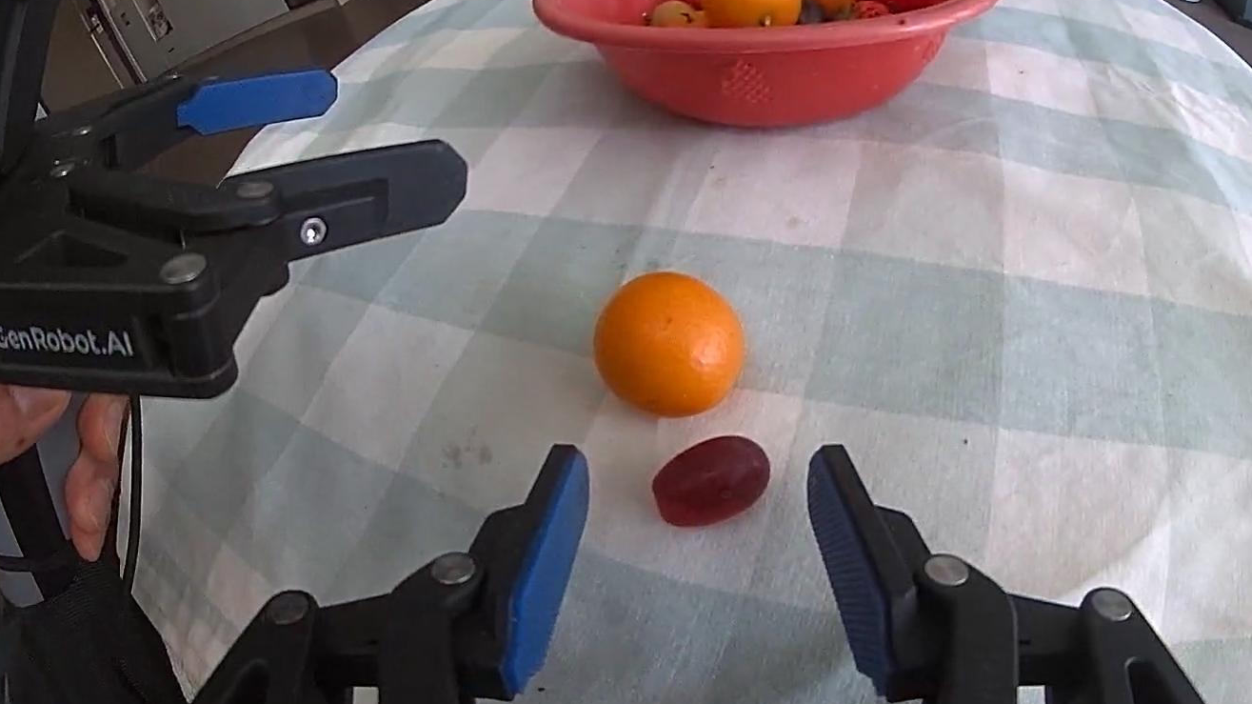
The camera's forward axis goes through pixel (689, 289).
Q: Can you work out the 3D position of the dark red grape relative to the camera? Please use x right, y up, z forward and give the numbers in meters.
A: (0.004, -0.037, 0.126)
